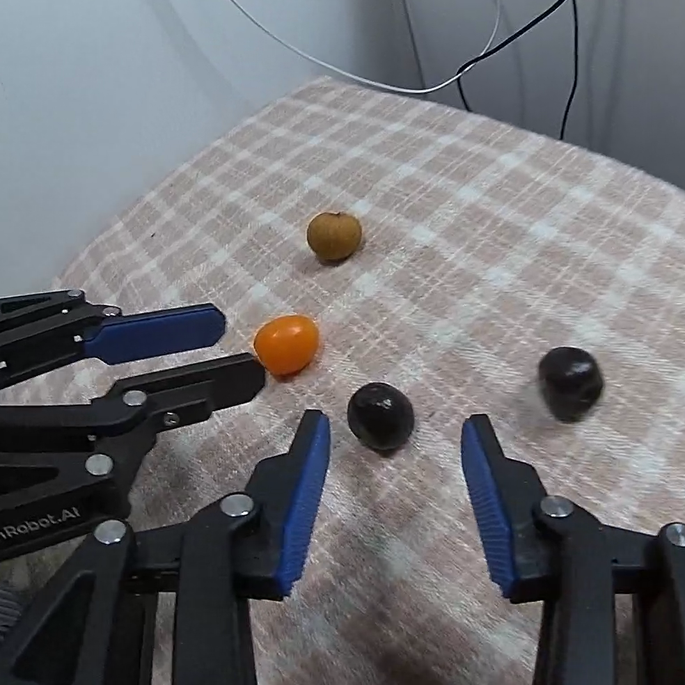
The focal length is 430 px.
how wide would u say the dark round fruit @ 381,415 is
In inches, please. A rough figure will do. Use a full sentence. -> Measured across, the dark round fruit @ 381,415 comes to 1 in.
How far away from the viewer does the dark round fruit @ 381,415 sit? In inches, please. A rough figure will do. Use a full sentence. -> The dark round fruit @ 381,415 sits 6 in from the camera.
